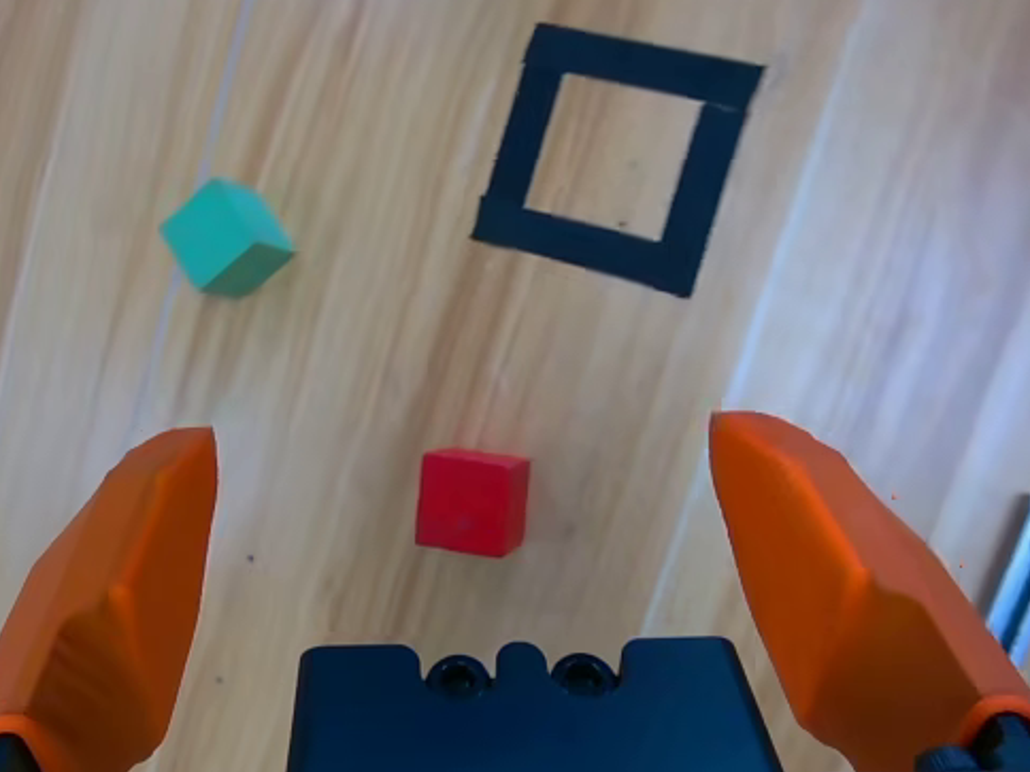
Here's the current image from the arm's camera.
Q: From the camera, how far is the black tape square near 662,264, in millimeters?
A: 364 mm.
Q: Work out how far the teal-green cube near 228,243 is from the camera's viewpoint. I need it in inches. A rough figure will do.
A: 15 in.
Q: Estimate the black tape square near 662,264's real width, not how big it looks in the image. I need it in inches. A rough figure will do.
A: 4 in.
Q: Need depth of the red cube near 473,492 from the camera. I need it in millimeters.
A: 352 mm.
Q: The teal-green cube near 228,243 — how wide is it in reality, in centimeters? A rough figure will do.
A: 5 cm.
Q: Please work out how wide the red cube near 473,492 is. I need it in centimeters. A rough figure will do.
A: 5 cm.
